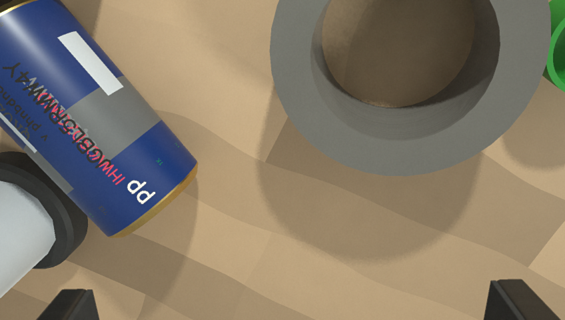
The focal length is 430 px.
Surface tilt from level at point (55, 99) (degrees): 33
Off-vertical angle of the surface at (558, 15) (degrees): 0
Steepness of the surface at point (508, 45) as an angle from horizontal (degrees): 0
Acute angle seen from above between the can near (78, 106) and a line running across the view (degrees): 52
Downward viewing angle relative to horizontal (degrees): 62
